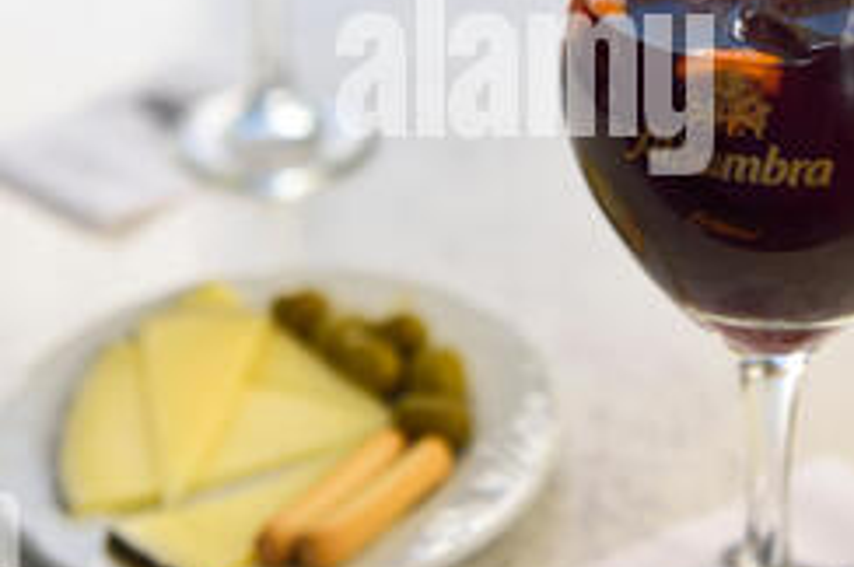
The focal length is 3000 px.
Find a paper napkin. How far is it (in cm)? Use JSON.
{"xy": [820, 540], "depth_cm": 67.9}
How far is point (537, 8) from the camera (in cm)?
96.7
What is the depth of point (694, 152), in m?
0.583
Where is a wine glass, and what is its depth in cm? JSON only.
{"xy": [782, 222], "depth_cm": 58.5}
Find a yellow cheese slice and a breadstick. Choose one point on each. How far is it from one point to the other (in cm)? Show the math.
Yellow cheese slice: pixel (211, 530), depth ≈ 65.6 cm
Breadstick: pixel (376, 505), depth ≈ 65.7 cm
Gap in the image plane ≈ 3.6 cm
Depth gap = 65.7 - 65.6 = 0.1 cm
Total distance = √(gap in the image plane² + depth gap²) = √(3.6² + 0.1²) = 3.6 cm
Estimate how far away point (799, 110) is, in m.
0.576
